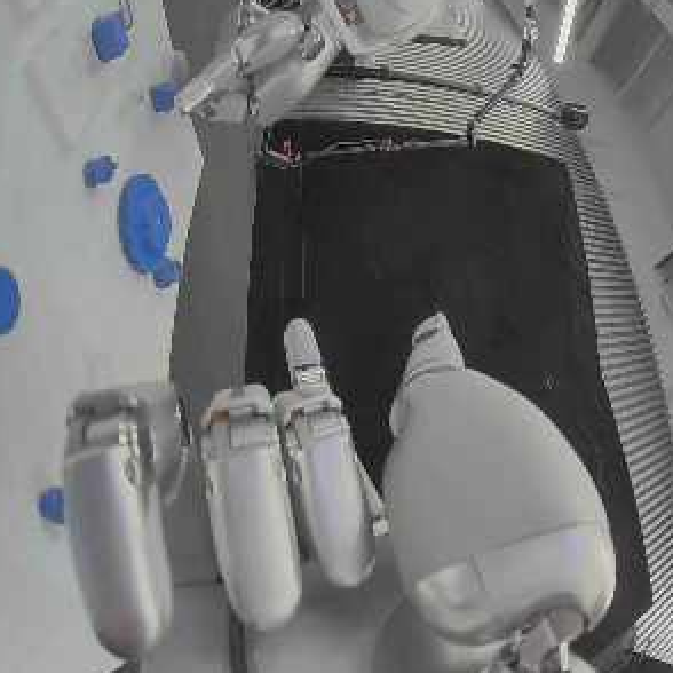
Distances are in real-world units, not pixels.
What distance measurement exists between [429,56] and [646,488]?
2108mm

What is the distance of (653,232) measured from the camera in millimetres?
1223

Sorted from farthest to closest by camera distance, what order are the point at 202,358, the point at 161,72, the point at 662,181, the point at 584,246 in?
the point at 662,181, the point at 584,246, the point at 202,358, the point at 161,72

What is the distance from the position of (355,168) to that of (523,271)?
0.668 m

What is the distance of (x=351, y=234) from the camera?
0.944 m

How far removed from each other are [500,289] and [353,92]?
2.728ft

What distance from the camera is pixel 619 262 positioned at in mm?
1125

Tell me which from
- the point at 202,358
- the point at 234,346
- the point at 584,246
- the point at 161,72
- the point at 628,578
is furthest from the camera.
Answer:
the point at 584,246

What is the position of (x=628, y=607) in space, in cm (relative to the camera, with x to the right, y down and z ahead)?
(103.4, 82.5, 61.7)

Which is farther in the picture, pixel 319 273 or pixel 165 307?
pixel 319 273

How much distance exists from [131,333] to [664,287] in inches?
85.97

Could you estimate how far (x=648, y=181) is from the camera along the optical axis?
1.369 m

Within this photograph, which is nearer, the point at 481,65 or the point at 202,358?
the point at 202,358

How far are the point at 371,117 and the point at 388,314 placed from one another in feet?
2.036

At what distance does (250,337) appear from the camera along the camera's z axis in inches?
33.75

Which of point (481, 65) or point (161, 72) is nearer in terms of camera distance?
point (161, 72)

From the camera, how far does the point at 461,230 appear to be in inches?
38.53

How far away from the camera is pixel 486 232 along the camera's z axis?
98.7 cm

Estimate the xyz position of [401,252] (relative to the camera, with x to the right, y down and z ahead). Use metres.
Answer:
(0.201, -0.212, 0.946)

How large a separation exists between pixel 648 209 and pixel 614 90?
1.338m

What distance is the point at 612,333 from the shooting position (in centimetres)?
101.2

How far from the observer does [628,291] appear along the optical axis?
1082mm

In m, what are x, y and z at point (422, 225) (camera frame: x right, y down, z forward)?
(0.275, -0.297, 0.968)
